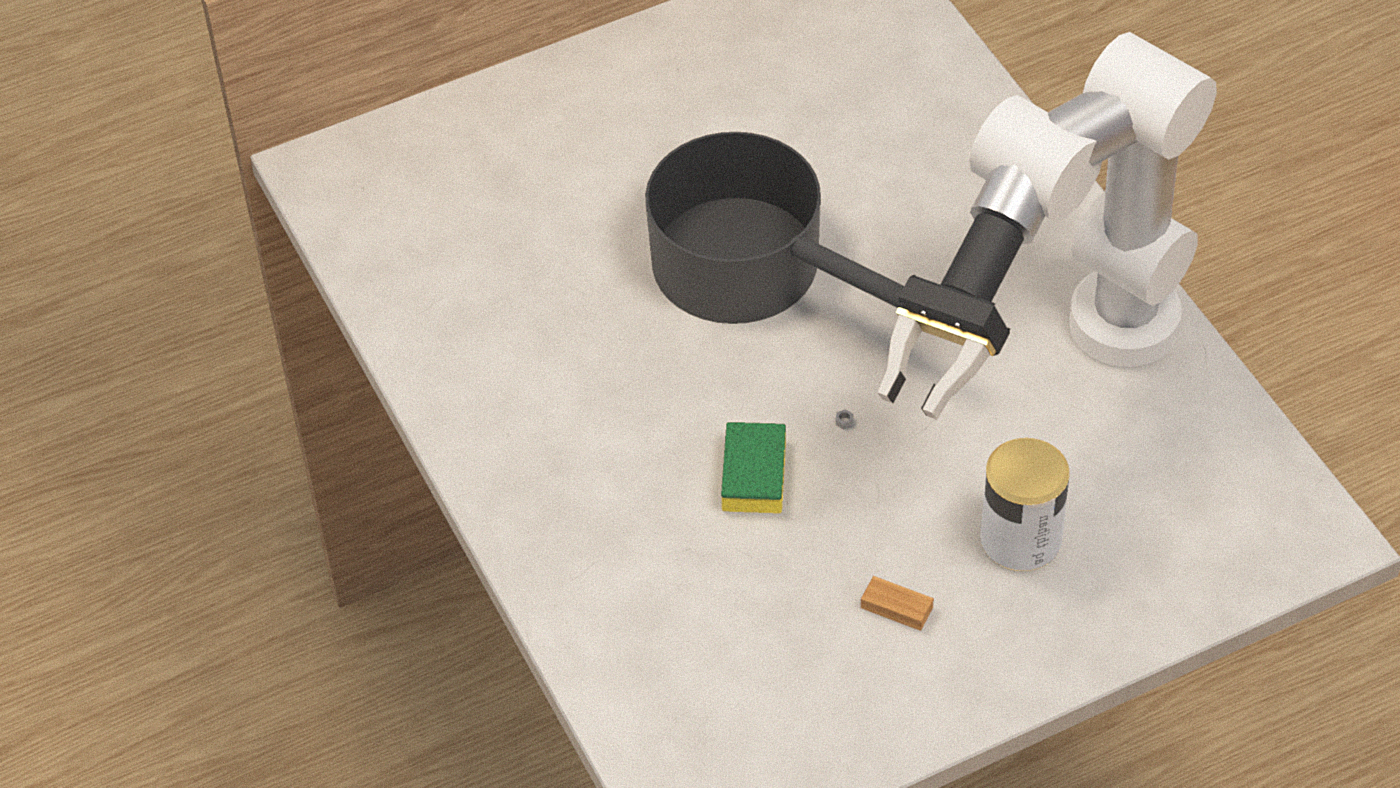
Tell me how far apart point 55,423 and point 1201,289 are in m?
1.530

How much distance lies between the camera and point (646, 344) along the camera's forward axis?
2835 mm

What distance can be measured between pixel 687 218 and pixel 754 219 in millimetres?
67

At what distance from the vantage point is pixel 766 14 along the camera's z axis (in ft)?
10.219

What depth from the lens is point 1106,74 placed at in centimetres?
255.2

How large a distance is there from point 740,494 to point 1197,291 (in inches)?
55.41

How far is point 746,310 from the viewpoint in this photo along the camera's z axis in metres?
2.833

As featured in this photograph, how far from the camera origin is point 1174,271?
2729 millimetres

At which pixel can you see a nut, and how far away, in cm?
(844,415), 276.9 cm

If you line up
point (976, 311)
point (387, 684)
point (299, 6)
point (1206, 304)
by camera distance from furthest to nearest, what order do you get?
point (1206, 304) > point (387, 684) > point (299, 6) > point (976, 311)

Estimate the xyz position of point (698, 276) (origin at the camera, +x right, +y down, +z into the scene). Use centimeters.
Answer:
(-0.1, -11.2, 280.2)

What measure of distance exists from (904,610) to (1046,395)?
29.5 centimetres

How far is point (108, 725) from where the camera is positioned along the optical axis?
3.543 meters

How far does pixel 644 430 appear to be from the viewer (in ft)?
9.086

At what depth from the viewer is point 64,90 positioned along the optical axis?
13.842 feet

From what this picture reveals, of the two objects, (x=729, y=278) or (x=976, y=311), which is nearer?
(x=976, y=311)

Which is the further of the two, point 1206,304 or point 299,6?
point 1206,304

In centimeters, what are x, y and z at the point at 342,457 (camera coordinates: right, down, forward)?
(-41.9, 7.4, 342.9)

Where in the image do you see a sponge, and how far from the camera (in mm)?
(753, 467), 2704 mm
